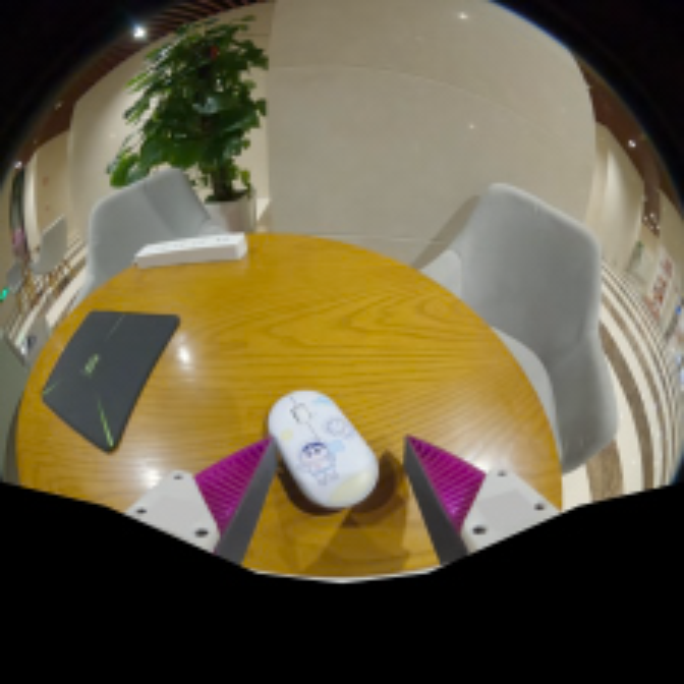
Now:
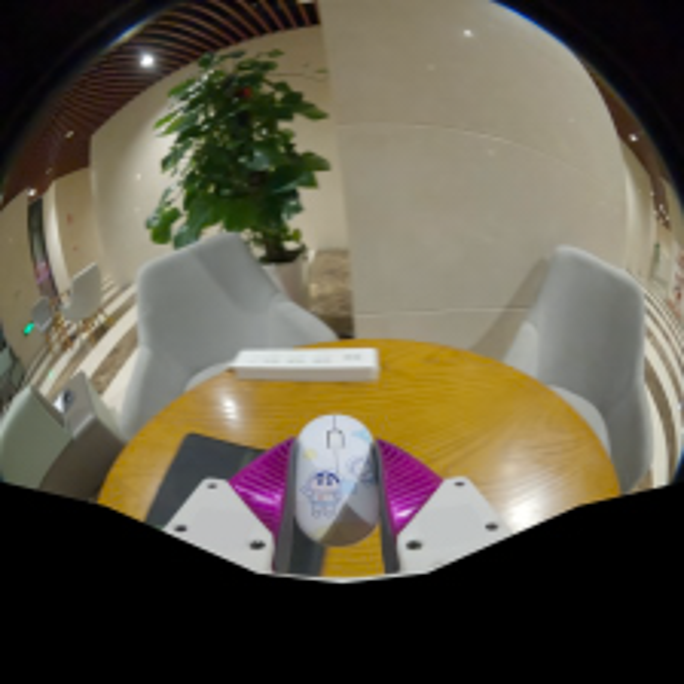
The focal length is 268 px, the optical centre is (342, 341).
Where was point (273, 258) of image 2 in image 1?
[219, 197]
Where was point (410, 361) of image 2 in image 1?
[282, 247]
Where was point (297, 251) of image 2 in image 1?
[243, 192]
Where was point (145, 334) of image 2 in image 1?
[91, 263]
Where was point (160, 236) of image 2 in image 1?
[118, 181]
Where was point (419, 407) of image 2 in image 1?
[271, 278]
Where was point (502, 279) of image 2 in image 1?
[428, 210]
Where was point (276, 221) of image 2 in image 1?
[218, 158]
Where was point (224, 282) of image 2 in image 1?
[162, 212]
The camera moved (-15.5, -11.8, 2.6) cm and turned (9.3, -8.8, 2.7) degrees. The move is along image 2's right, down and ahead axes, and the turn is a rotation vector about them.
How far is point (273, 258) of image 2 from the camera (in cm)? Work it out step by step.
Same point in image 1: (219, 197)
Lens distortion: too large to triangulate
Estimated depth: about 165.4 cm
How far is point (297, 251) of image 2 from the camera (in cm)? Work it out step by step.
Same point in image 1: (243, 192)
Lens distortion: too large to triangulate
Estimated depth: about 171.4 cm
